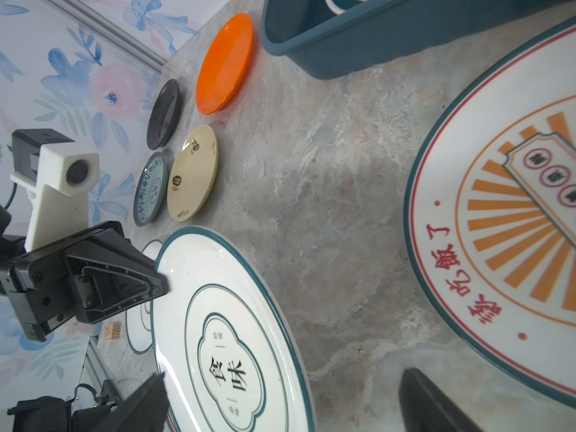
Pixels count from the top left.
To set a sponge in the same half of the image as the cream plate near 543,223, should the robot put it in the left or right half? Format: JSON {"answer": "right"}
If you stood in front of the camera, facing it, which way, right or left, would you turn your head to look straight at the cream plate near 543,223? Format: JSON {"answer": "left"}
After a vertical flip (top swapped with bottom), which half of the image would the yellow plate near 195,165 be in, right or left? Format: JSON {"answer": "left"}
